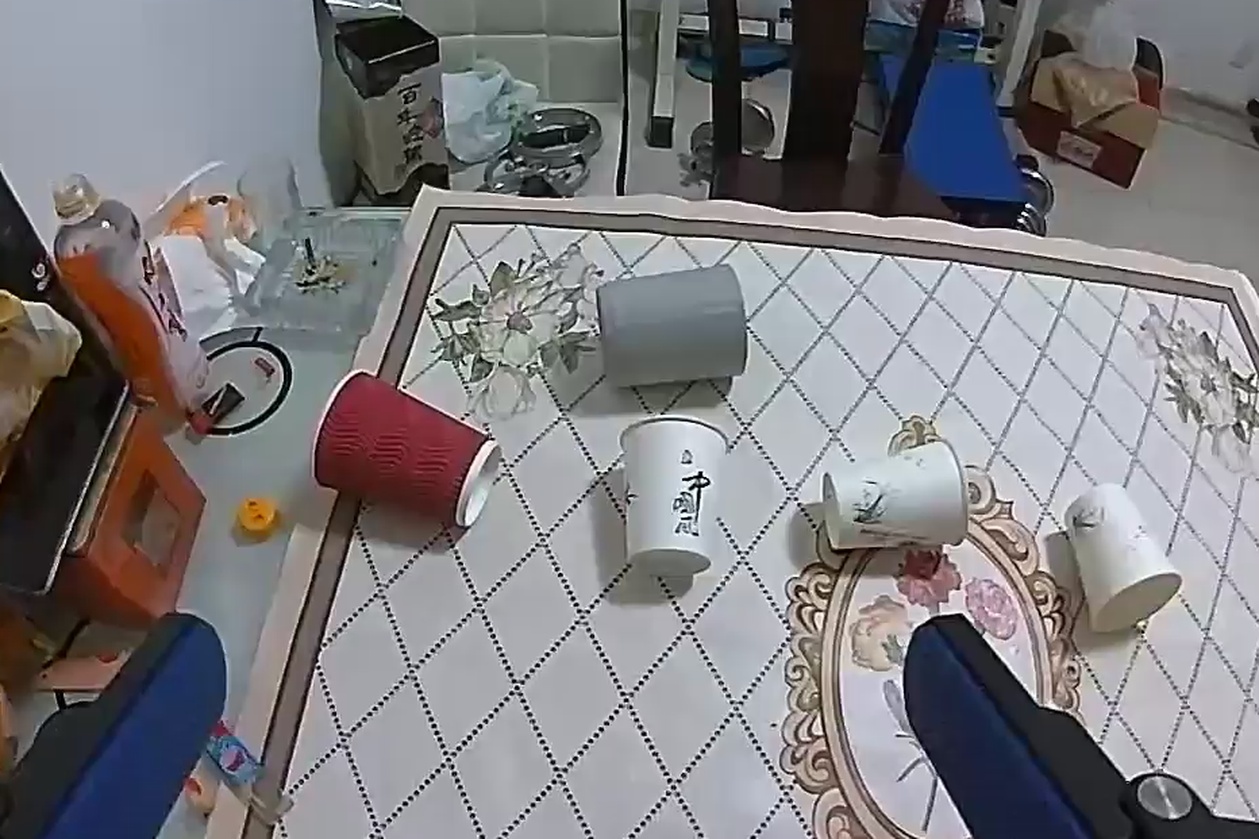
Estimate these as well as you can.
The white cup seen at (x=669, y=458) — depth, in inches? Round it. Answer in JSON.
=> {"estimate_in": 21}
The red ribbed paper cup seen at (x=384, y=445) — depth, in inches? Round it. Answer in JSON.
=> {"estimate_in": 21}
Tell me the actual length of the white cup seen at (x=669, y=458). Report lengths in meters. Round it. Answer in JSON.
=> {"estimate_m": 0.11}
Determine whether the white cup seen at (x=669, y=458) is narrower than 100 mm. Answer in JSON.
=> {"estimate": true}
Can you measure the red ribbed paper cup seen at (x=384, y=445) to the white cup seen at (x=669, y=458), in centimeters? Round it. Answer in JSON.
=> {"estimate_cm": 19}
